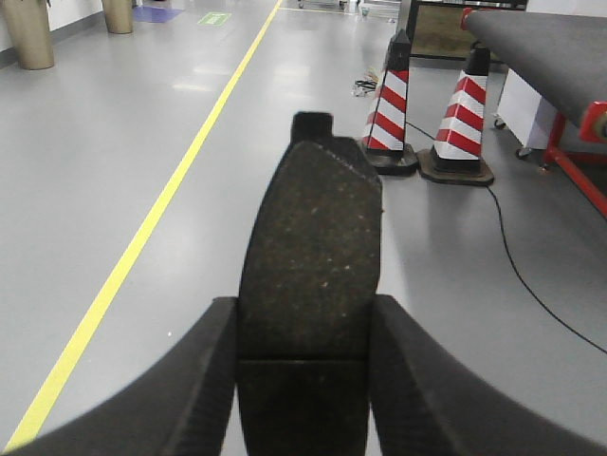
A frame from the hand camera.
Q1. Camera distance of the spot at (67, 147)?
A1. Looks like 244 centimetres.

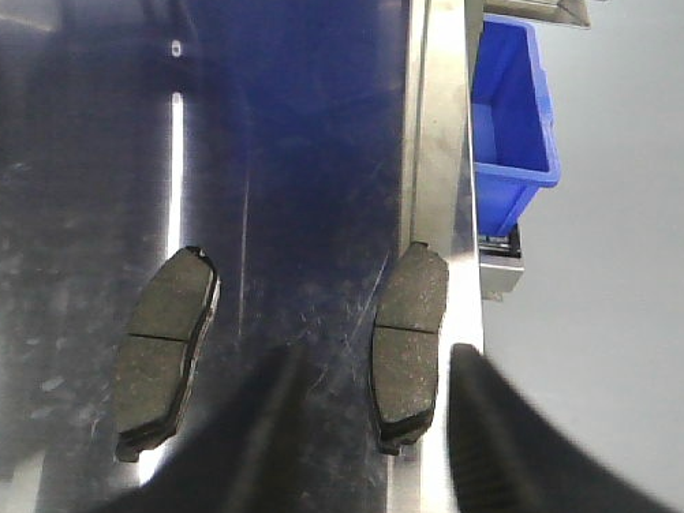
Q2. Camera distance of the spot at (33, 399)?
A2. Looks like 33 centimetres.

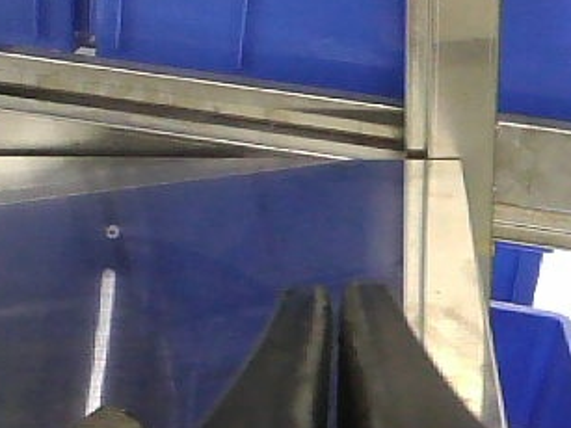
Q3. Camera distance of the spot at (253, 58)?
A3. Looks like 72 centimetres.

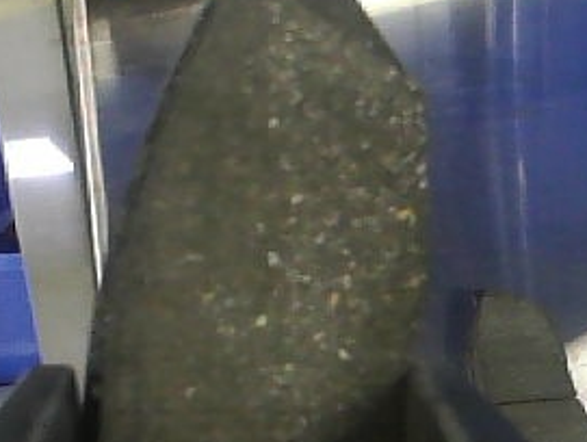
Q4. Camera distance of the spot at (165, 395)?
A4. Looks like 11 centimetres.

